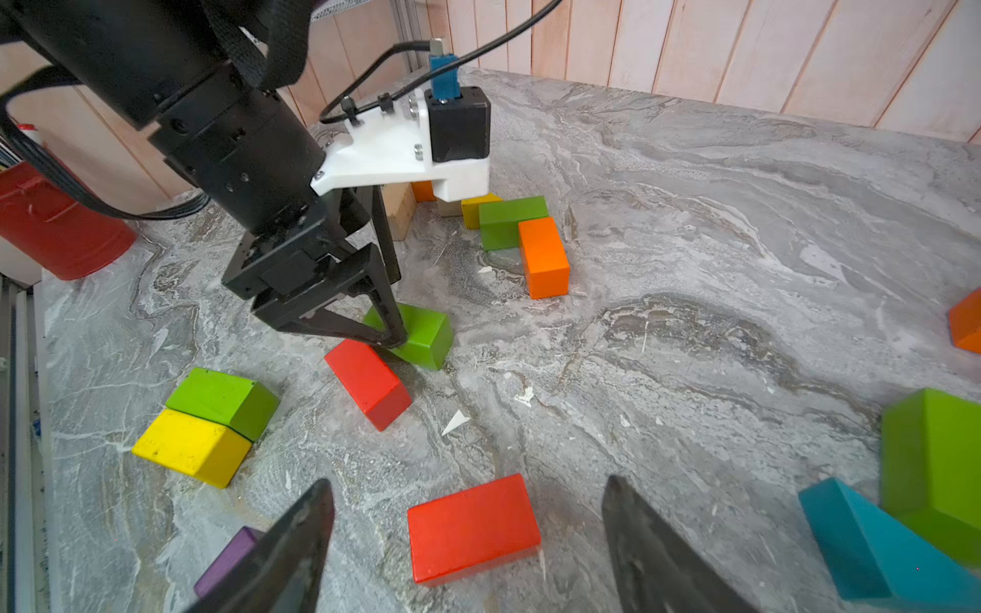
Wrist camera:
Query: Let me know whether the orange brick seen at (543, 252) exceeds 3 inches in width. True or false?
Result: False.
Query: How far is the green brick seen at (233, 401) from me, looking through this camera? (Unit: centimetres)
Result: Roughly 22.7 centimetres.
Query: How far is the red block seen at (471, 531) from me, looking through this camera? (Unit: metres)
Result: Roughly 0.160 metres.
